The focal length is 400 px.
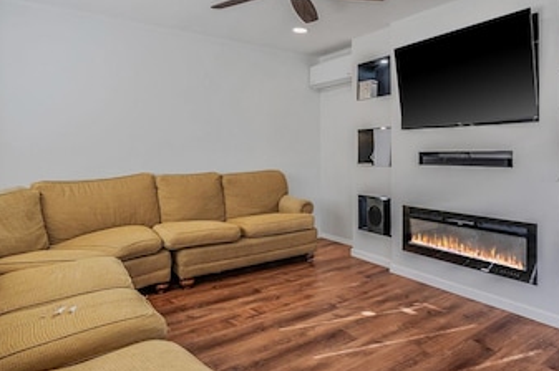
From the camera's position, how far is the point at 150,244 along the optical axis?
369 cm

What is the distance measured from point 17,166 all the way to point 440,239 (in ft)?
12.5

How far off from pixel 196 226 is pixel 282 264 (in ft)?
3.21

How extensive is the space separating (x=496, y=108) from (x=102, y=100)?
373 cm

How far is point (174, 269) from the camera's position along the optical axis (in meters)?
3.92

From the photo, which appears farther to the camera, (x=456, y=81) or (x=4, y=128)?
(x=4, y=128)

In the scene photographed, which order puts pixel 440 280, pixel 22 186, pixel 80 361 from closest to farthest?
pixel 80 361 → pixel 440 280 → pixel 22 186

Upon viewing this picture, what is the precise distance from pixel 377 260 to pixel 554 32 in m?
2.73

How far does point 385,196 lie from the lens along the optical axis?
407 centimetres

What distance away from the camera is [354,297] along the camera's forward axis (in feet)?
10.8

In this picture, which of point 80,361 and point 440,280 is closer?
point 80,361

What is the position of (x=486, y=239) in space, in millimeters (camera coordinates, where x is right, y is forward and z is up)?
(1623, 2915, -426)

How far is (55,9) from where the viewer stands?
4157 mm

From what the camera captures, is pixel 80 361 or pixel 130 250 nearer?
pixel 80 361

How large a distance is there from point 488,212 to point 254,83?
130 inches

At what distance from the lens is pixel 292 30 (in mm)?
4338

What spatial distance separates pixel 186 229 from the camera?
3.92 meters

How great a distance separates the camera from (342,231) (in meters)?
5.25

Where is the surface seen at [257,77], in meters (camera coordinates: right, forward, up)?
(-0.22, 5.14, 1.38)

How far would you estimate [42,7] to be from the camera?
13.5 ft

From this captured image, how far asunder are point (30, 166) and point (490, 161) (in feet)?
13.2

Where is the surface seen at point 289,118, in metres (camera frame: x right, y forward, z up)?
(0.18, 5.38, 0.90)

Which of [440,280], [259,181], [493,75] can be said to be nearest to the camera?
[493,75]
